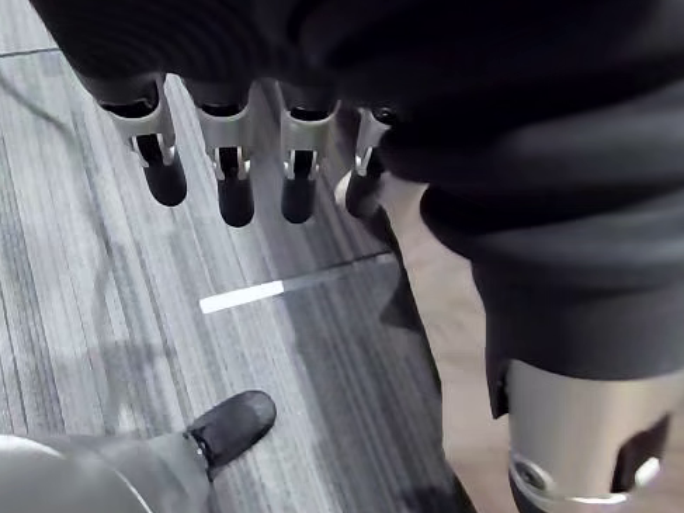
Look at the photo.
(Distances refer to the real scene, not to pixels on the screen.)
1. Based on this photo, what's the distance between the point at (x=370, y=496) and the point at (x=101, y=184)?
23.0 in.
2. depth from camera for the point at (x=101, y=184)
24.3 in.
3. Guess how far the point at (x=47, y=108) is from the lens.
25.2 in.
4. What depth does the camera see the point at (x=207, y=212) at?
25.2 in.
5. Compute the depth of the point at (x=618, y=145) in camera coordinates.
1.7 in.
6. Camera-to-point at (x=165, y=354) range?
21.7 in.
